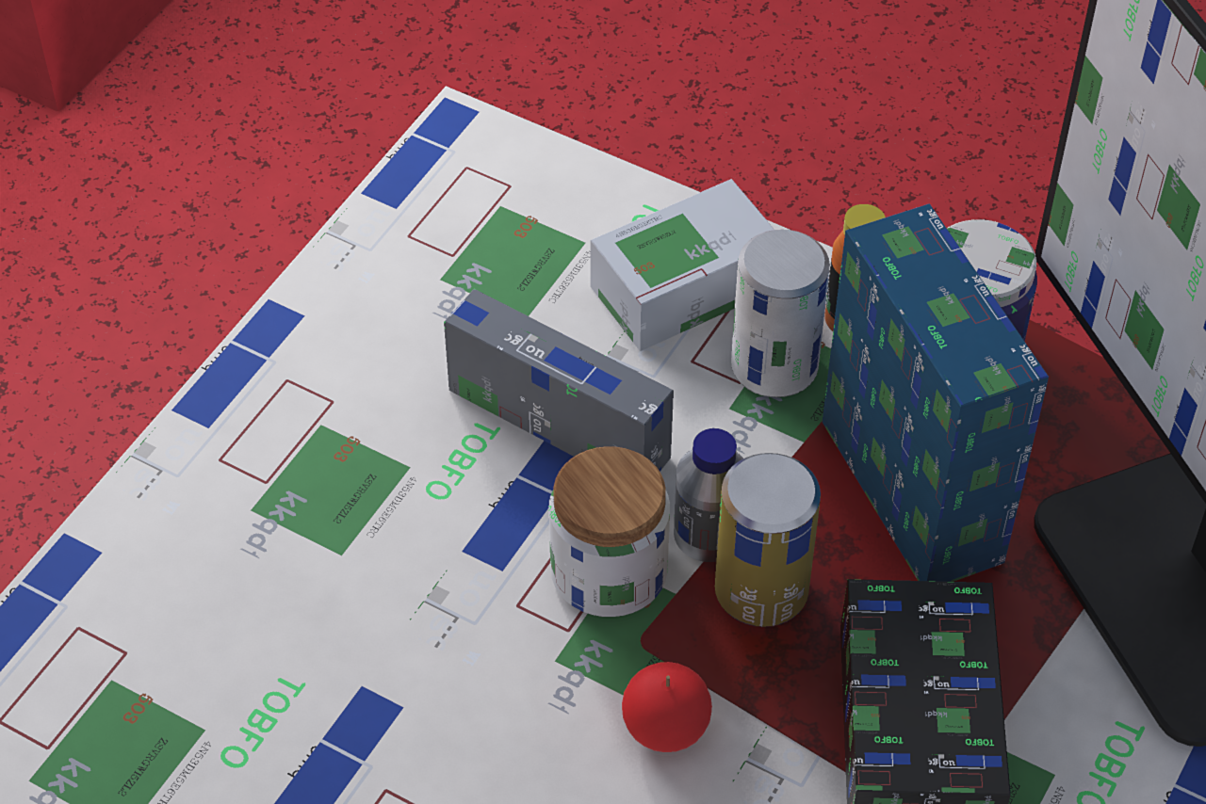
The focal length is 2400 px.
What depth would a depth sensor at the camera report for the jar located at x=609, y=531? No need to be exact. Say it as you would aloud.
one hundred sixty centimetres
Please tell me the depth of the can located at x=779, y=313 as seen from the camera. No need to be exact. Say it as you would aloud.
one hundred seventy-two centimetres
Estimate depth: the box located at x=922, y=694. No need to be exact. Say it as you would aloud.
one hundred fifty-seven centimetres
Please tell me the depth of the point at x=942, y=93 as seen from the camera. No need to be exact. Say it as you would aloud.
three hundred seven centimetres
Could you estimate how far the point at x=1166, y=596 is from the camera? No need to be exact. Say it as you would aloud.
one hundred sixty-eight centimetres
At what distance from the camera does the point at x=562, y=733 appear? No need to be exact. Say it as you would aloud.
one hundred sixty-two centimetres
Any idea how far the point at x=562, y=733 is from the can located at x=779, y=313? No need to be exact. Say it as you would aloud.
thirty-four centimetres
